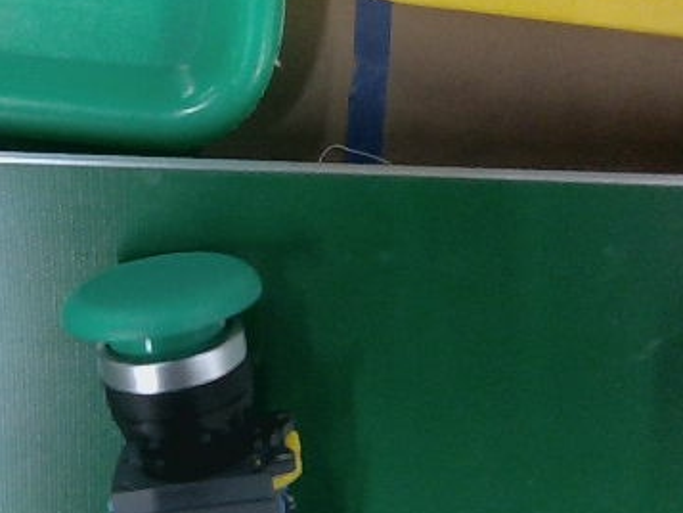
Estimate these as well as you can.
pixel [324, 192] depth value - 18.4 cm.
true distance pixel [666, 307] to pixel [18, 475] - 14.4 cm.
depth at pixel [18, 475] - 18.9 cm.
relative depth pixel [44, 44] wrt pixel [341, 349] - 5.2 cm.
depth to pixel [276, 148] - 25.2 cm.
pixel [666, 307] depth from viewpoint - 19.3 cm.
